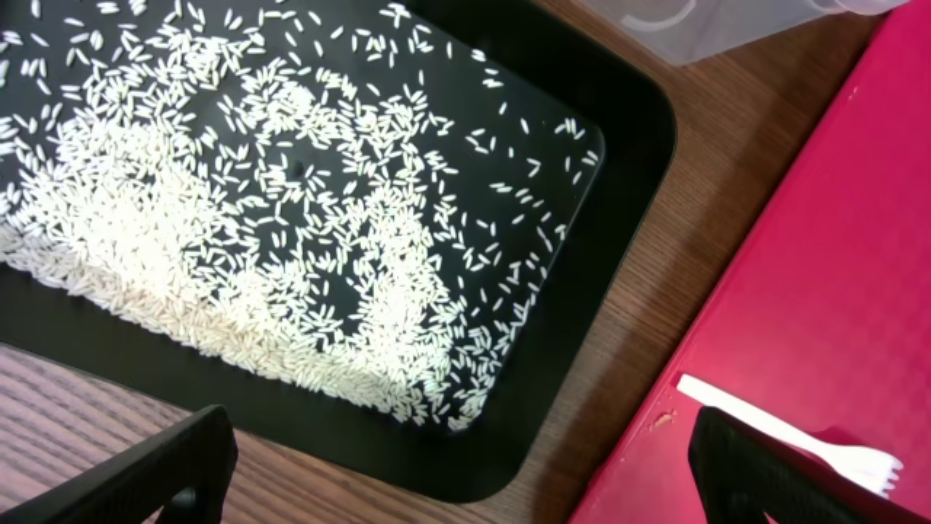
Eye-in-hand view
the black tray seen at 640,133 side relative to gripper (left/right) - Right.
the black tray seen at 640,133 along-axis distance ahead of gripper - 13.6 cm.
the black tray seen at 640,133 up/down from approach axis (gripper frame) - Up 3.3 cm.
